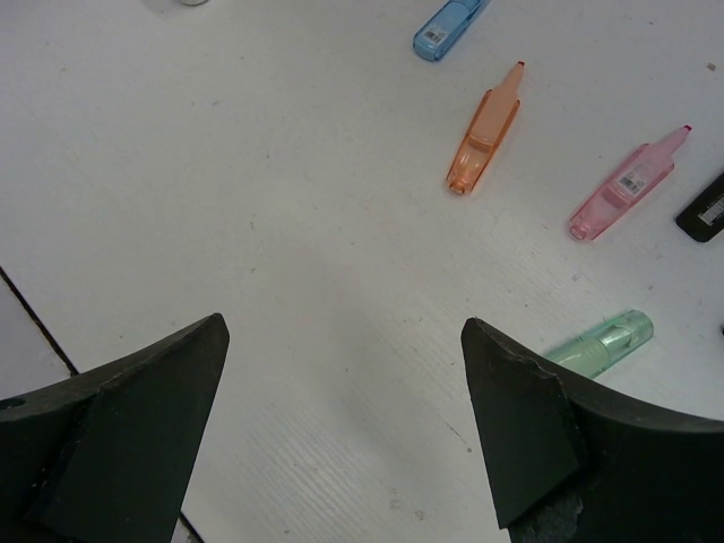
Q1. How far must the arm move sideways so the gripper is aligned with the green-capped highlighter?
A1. 147 mm right

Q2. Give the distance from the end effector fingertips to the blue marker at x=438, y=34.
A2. 281 mm

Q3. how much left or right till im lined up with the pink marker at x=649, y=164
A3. 199 mm right

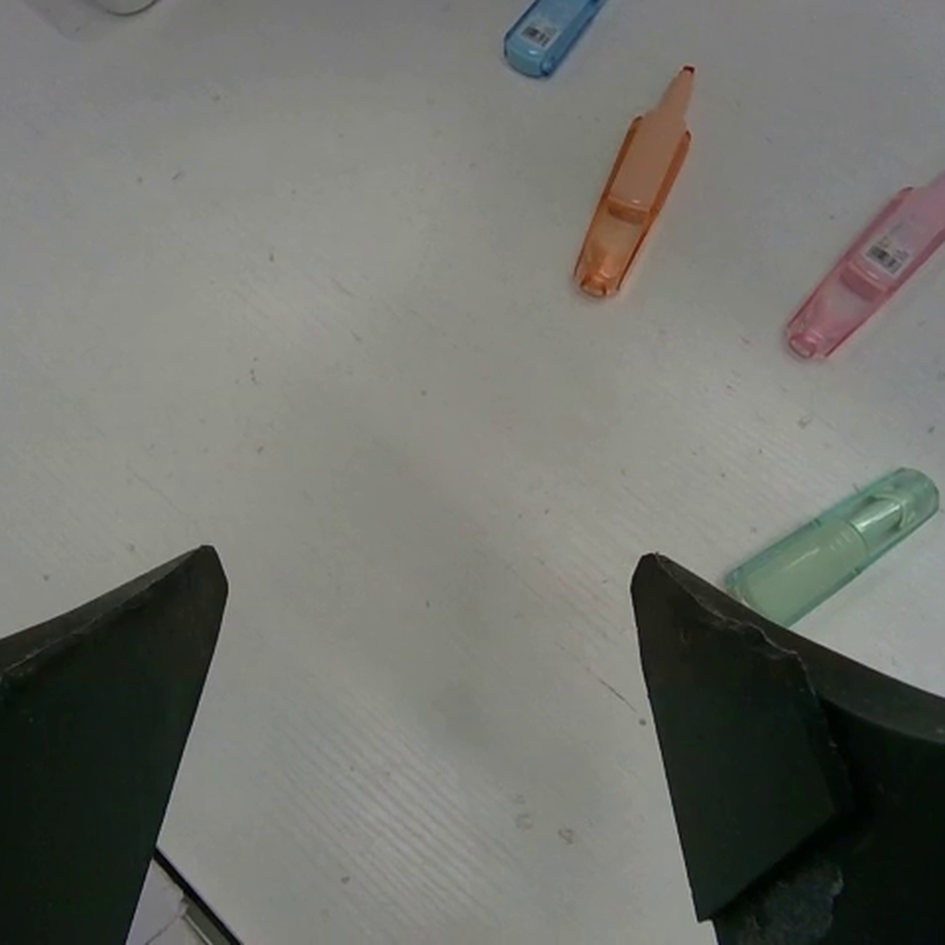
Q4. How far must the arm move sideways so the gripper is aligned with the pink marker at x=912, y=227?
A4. 185 mm right

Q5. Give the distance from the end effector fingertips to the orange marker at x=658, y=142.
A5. 254 mm

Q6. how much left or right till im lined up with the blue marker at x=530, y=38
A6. 36 mm right

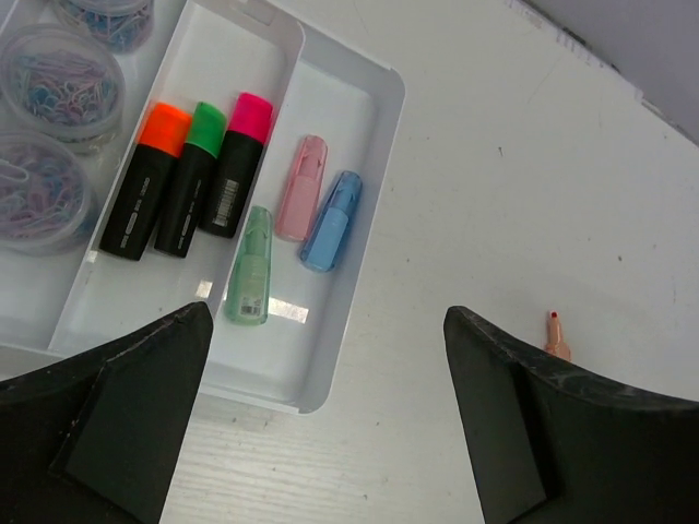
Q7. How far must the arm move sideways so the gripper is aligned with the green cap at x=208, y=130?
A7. 86 mm left

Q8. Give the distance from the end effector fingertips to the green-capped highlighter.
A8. 159 mm

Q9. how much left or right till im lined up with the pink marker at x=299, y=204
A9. 27 mm left

